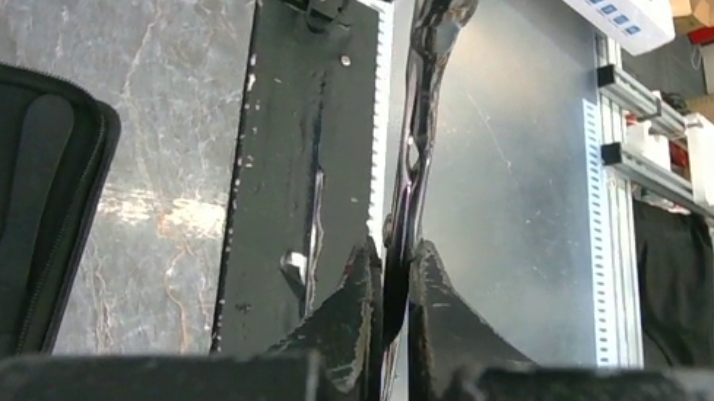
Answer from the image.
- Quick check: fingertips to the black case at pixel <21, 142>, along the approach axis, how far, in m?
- 0.103 meters
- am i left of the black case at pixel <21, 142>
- no
